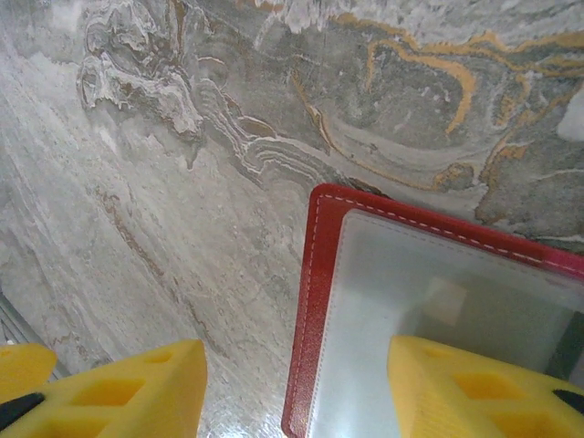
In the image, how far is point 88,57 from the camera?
0.178 m

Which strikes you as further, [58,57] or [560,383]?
[58,57]

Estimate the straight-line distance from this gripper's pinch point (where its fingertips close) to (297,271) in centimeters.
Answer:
3.6

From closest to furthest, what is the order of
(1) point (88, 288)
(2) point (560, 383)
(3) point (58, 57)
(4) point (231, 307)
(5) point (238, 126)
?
(2) point (560, 383) < (5) point (238, 126) < (4) point (231, 307) < (3) point (58, 57) < (1) point (88, 288)

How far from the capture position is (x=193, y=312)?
17.6cm

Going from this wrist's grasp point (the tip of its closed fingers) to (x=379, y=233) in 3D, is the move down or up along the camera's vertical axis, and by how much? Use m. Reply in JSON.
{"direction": "up", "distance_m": 0.032}

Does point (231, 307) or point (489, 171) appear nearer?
point (489, 171)

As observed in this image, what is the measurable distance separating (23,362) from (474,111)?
0.210 m

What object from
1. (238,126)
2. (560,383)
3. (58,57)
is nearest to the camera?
(560,383)

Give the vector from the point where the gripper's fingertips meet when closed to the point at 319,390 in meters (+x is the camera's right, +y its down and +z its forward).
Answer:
(0.008, 0.024, 0.030)

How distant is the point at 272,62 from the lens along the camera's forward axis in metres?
0.109

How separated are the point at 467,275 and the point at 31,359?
19.4cm

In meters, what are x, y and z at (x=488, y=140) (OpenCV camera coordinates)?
(0.044, -0.018, 0.079)

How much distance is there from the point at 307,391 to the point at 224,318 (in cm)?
5.2

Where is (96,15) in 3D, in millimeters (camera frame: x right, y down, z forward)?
(-91, -94, 163)

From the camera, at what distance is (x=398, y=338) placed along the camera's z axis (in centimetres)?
8.8

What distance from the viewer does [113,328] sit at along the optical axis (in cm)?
24.9

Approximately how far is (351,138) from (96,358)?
0.295m

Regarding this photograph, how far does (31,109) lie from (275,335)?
233mm

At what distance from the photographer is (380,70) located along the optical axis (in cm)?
9.0

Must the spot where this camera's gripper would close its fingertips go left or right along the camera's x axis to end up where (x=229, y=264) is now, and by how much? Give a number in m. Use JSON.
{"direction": "left", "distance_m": 0.028}

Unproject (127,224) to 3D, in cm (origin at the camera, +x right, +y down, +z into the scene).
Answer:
(-9.2, 0.3, 19.6)

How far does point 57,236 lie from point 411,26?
0.290 m

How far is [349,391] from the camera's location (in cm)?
11.4

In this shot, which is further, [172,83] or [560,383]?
[172,83]

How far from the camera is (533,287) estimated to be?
0.240 feet

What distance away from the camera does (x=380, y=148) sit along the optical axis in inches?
3.73
